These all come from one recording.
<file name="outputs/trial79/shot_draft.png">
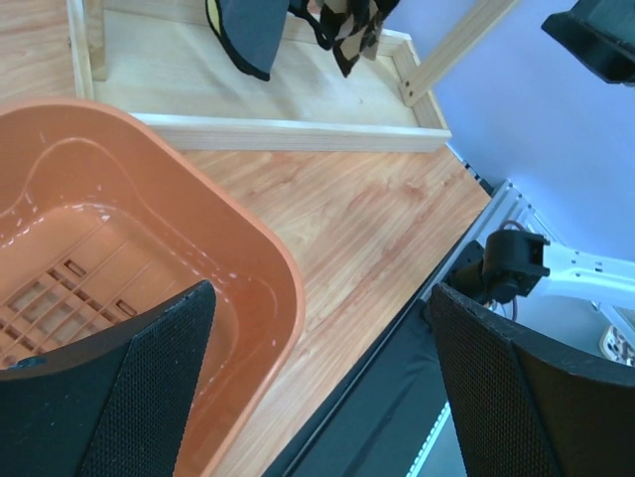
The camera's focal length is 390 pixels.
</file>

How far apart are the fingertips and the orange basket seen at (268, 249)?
0.188 m
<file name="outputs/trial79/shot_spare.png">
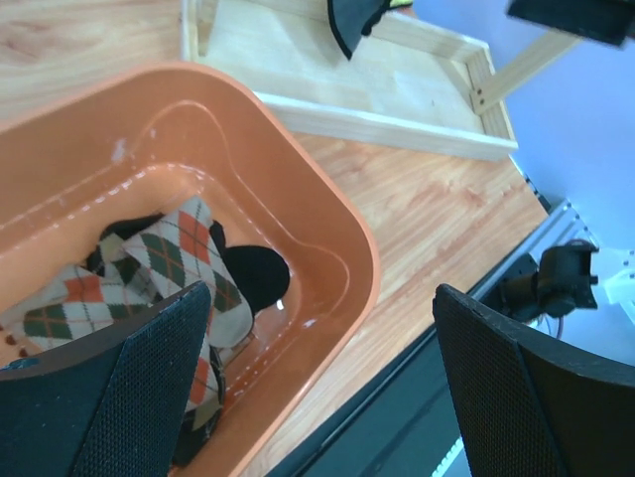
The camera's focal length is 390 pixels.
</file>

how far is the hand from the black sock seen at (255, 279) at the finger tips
0.291 m
